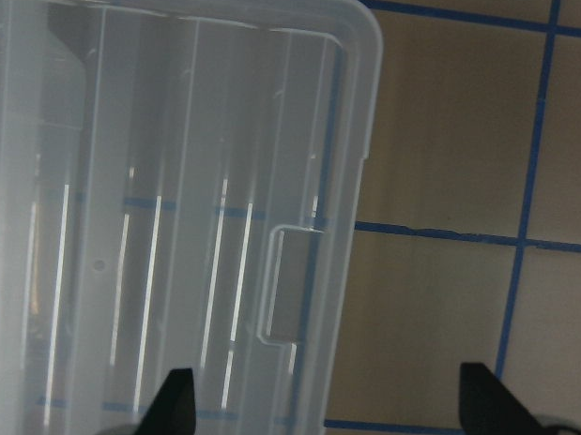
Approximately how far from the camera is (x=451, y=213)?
492 mm

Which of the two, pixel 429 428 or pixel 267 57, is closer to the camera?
pixel 267 57

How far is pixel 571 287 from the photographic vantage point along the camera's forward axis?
1.666ft

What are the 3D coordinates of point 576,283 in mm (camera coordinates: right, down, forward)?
(335, 78, 508)

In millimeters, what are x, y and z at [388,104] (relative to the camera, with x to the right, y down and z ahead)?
(106, -124, 477)

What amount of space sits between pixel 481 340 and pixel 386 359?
11.5 centimetres

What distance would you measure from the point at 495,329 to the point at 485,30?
338 millimetres

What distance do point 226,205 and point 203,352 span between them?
171 mm

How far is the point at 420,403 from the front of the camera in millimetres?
515

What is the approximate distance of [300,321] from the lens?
498 mm

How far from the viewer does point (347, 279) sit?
49.6 centimetres

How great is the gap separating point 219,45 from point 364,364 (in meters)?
0.391

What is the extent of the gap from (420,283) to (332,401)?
17.2 cm

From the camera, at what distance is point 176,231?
48.1 centimetres

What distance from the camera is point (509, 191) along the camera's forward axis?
49.2 cm

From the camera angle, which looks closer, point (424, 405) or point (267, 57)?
point (267, 57)

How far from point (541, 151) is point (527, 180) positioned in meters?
0.035

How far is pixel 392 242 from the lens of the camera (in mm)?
493

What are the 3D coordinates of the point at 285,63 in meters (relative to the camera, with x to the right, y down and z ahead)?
(-0.005, -0.165, 0.467)

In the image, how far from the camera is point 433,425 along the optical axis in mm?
519

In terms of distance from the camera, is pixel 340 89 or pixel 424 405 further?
pixel 424 405
